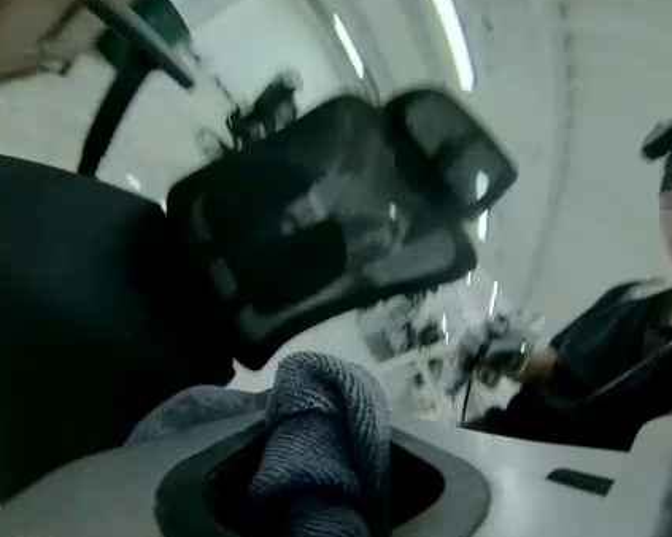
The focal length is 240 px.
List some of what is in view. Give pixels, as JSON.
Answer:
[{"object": "cloth", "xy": [313, 477]}]

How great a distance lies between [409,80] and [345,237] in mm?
4194

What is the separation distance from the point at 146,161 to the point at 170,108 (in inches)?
48.50

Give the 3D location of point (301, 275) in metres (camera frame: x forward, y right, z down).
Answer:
(0.480, -0.071, 0.014)

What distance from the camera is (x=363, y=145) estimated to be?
49.7cm

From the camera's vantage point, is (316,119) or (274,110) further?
(274,110)

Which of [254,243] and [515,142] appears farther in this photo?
[515,142]

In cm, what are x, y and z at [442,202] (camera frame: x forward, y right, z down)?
(50.4, 23.3, -14.6)

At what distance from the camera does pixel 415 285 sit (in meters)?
0.49

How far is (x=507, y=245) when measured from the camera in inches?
140.38

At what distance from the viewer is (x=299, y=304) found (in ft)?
1.57

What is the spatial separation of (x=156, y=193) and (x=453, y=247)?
5.019 ft

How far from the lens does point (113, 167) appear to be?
0.92m

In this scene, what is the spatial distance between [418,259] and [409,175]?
185 millimetres

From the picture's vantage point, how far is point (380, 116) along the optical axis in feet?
1.62

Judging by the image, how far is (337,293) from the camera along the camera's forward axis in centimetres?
48.3

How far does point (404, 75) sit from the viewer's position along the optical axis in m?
3.28
